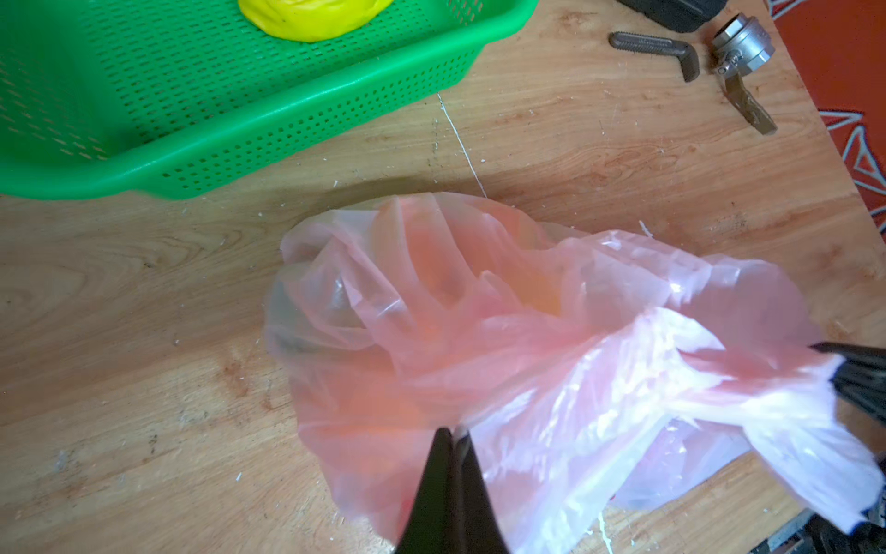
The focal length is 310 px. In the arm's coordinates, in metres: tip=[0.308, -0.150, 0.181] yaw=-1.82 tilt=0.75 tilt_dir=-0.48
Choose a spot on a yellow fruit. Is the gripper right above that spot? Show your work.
Yellow fruit: at (293, 20)
Going straight down, the gripper lands at: (404, 388)
Gap right in the image ≈ -0.104 m
Gap up in the image ≈ 0.281 m
Image right, in the arm's axes = (cos(yaw), sin(yaw)) = (cos(-1.82), sin(-1.82)) = (-0.247, -0.969)
Image up, in the arm's axes = (-sin(yaw), cos(yaw)) = (0.969, -0.247)
Move = gap right · image right + gap up · image up = -0.104 · (-0.247, -0.969) + 0.281 · (0.969, -0.247) = (0.298, 0.031) m
Goal = tip + move = (0.308, -0.150) + (0.298, 0.031) = (0.606, -0.119) m
Length of the move = √(0.298² + 0.031²) = 0.300 m
Lined up (within 0.02 m)? 0.300 ≥ 0.02, so no
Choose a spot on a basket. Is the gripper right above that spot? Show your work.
Basket: at (152, 97)
Going straight down, the gripper lands at: (404, 388)
Gap right in the image ≈ -0.208 m
Gap up in the image ≈ 0.213 m
Image right, in the arm's axes = (cos(yaw), sin(yaw)) = (cos(-1.82), sin(-1.82)) = (-0.247, -0.969)
Image up, in the arm's axes = (-sin(yaw), cos(yaw)) = (0.969, -0.247)
Move = gap right · image right + gap up · image up = -0.208 · (-0.247, -0.969) + 0.213 · (0.969, -0.247) = (0.258, 0.149) m
Goal = tip + move = (0.308, -0.150) + (0.258, 0.149) = (0.566, -0.001) m
Length of the move = √(0.258² + 0.149²) = 0.298 m
Lined up (within 0.02 m)? 0.298 ≥ 0.02, so no
